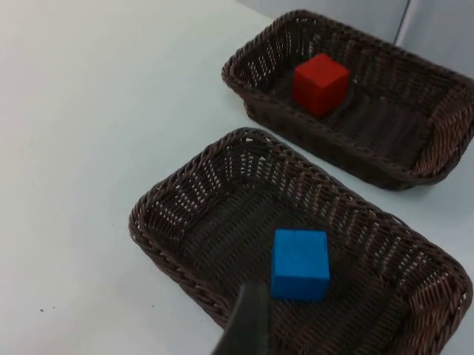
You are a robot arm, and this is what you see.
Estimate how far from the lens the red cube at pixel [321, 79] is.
55.0 centimeters
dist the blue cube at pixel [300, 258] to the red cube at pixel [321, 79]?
24.5 centimeters
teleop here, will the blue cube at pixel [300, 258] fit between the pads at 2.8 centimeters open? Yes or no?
no
